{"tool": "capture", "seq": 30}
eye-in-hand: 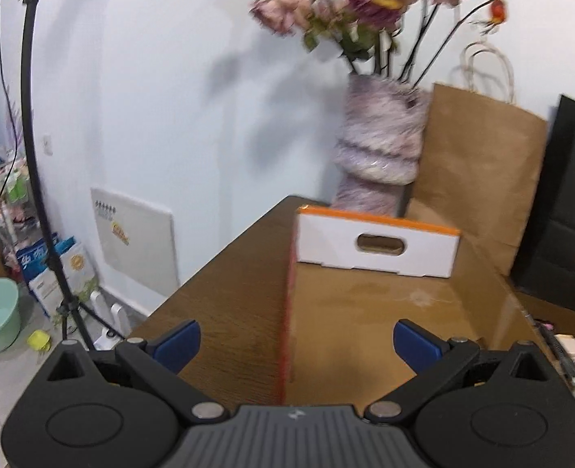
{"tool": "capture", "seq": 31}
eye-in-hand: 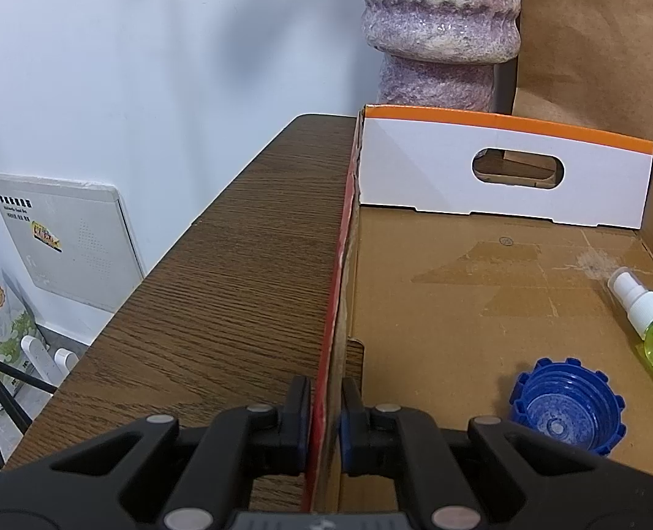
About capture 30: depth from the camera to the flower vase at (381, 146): The camera sees the flower vase at (381, 146) at a depth of 0.39 metres.
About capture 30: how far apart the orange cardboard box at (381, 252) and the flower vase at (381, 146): Straight-line distance, the orange cardboard box at (381, 252) to the flower vase at (381, 146): 0.14 metres.
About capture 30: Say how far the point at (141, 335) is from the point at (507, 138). The Euclidean distance from the point at (141, 335) to the point at (507, 138) measures 0.55 metres.
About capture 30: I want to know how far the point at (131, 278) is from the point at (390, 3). The segment joining the point at (131, 278) and the point at (390, 3) has a length of 1.11 metres.
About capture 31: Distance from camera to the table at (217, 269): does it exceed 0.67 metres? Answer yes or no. no
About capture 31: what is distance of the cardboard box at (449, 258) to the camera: The cardboard box at (449, 258) lies at roughly 0.28 metres from the camera.
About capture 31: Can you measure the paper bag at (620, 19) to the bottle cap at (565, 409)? distance from the paper bag at (620, 19) to the bottle cap at (565, 409) is roughly 0.33 metres
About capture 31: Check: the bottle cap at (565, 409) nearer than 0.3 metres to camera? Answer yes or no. yes
